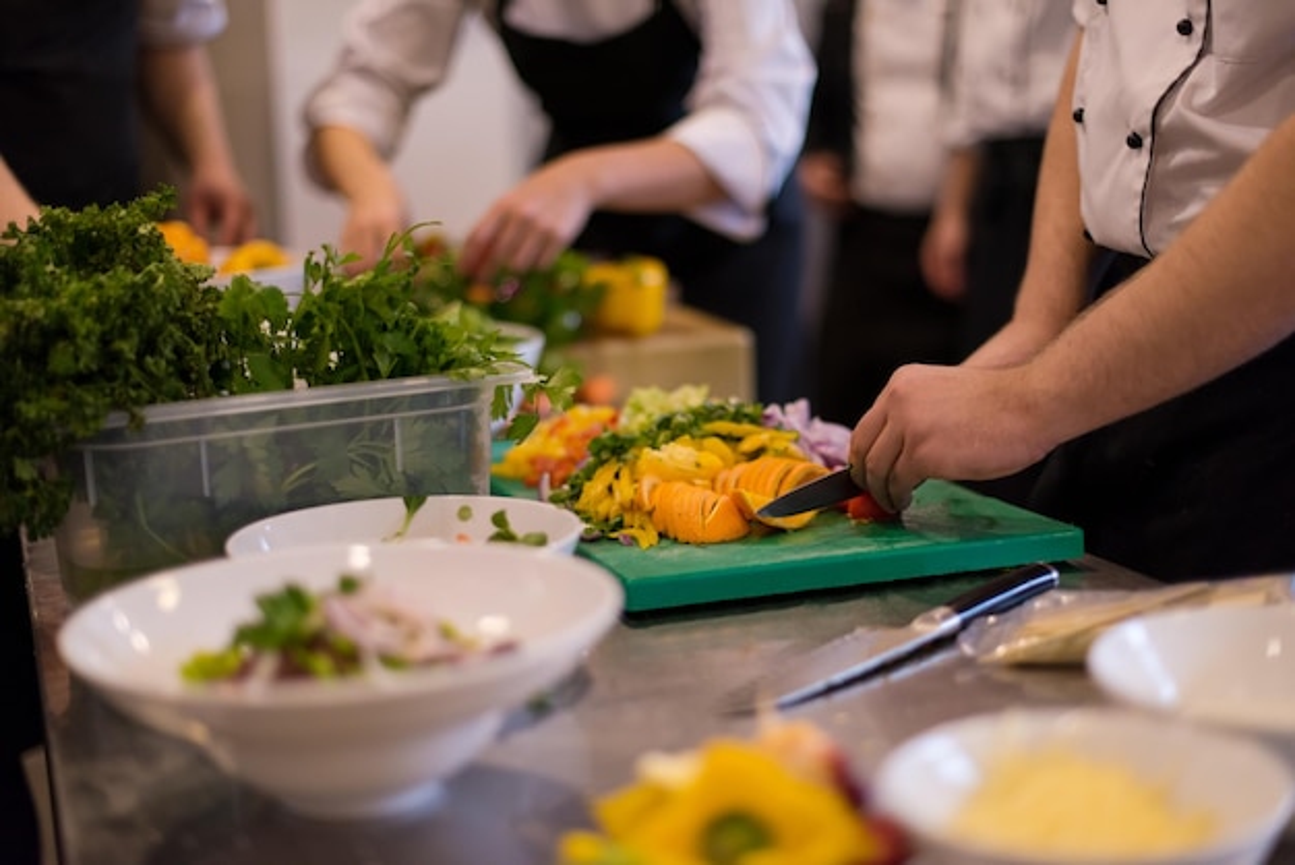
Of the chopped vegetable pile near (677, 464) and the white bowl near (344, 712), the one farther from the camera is the chopped vegetable pile.
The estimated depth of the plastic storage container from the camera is 4.6 ft.
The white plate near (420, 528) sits 4.6 ft from the camera.
